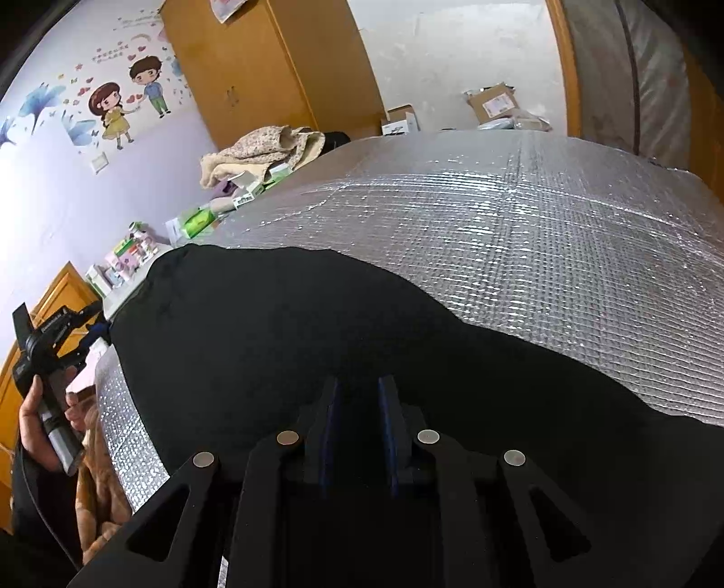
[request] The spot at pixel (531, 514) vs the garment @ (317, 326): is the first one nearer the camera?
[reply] Yes.
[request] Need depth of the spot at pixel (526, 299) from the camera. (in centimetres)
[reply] 14.7 cm.
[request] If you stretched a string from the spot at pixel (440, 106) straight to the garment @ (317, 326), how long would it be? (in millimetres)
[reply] 1417 mm.
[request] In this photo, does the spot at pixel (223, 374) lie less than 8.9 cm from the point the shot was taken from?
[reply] No.
